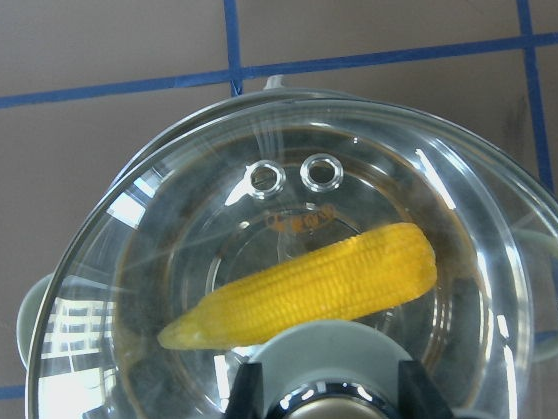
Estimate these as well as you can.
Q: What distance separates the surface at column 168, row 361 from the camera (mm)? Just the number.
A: 242
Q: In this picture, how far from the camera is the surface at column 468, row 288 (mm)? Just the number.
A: 229
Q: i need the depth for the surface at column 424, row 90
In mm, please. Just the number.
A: 374
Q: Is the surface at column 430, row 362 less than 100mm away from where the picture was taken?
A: no
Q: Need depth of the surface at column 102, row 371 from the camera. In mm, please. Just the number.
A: 210
